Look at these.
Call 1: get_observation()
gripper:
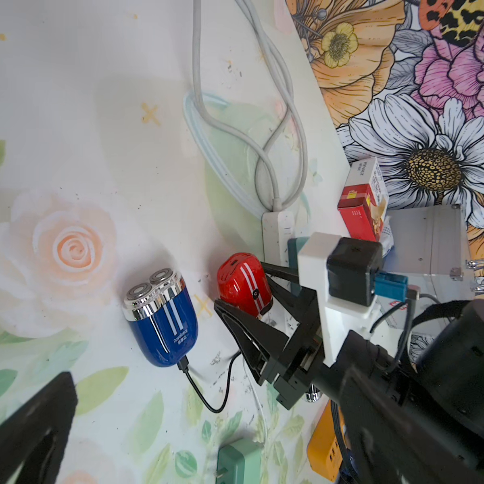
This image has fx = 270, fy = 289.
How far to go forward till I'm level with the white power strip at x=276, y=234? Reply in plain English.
247 mm in the pointing direction.
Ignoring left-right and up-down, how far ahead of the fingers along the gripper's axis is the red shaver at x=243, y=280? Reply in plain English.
Estimated 158 mm.
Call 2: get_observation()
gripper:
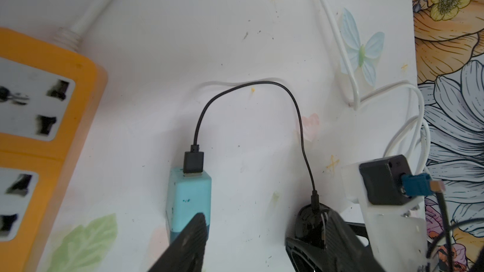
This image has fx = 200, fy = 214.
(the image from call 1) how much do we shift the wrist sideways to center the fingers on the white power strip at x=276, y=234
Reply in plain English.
84 mm to the right, more or less.
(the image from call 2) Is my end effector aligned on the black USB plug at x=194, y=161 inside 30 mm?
no
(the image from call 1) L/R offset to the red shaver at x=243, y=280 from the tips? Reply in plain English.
It's 32 mm to the right.
